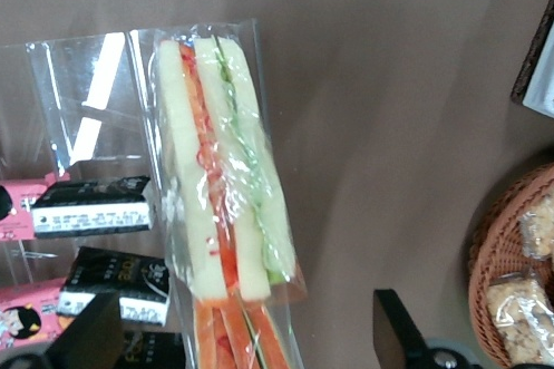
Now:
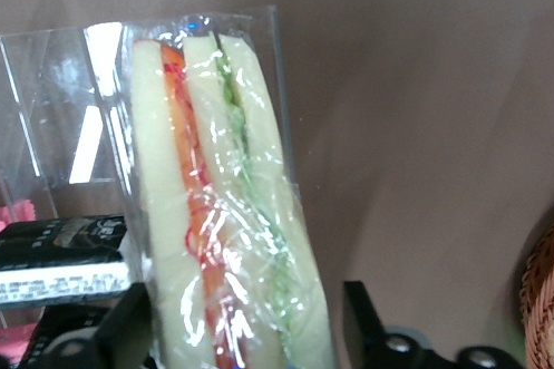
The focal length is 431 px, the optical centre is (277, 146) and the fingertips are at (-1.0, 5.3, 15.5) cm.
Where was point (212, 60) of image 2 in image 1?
[213, 53]
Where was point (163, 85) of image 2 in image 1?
[181, 67]
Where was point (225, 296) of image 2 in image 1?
[220, 186]
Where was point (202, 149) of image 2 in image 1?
[206, 106]
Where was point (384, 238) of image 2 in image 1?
[351, 214]
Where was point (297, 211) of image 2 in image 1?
[267, 146]
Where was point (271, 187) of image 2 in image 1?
[251, 130]
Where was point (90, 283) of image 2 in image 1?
[121, 218]
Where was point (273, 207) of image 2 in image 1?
[252, 142]
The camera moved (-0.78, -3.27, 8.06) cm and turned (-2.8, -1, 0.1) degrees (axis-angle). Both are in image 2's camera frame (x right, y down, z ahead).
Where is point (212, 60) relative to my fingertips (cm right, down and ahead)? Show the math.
In image 1: (213, 53)
Lens distortion: small
Corrected for the turn = (213, 53) rotated by (2.8, 1, -0.1) degrees = (220, 31)
Disparity in y = 31 - 60 = -29 px
Pixels from centre = 31 - 146 = -115 px
Depth = (focal length × move down - pixels from centre × move ahead) / disparity = (431 × (-3.27) - (-115) × 8.06) / (-29) = (-1409.37 - (-926.9)) / (-29) = -482.47 / (-29) = 16.6 cm
Right of the camera = (x - centre x) × depth / focal length = (212 - 277) × 16.6 / 431 = -2.5 cm
Down from the camera = (y - centre y) × depth / focal length = (60 - 146) × 16.6 / 431 = -3.3 cm
From the fingertips = (right, down, depth) - fingertips = (-2.5, -3.3, 16.6) - (-1.0, 5.3, 15.5) = (-1.5, -8.6, 1.1) cm
If I closed now, would that point be between the fingertips? no
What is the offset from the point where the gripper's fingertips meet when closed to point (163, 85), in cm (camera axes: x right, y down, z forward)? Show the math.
In image 1: (181, 67)
Lens distortion: small
Corrected for the turn = (181, 67) rotated by (2.8, 1, -0.1) degrees = (188, 46)
Disparity in y = 46 - 85 = -39 px
Pixels from centre = 46 - 146 = -100 px
Depth = (focal length × move down - pixels from centre × move ahead) / disparity = (431 × (-3.27) - (-100) × 8.06) / (-39) = (-1409.37 - (-806)) / (-39) = -603.37 / (-39) = 15.5 cm
Right of the camera = (x - centre x) × depth / focal length = (163 - 277) × 15.5 / 431 = -4.1 cm
Down from the camera = (y - centre y) × depth / focal length = (85 - 146) × 15.5 / 431 = -2.2 cm
From the fingertips = (right, down, depth) - fingertips = (-4.1, -2.2, 15.5) - (-1.0, 5.3, 15.5) = (-3.1, -7.5, 0.0) cm
If I closed now, would that point be between the fingertips? no
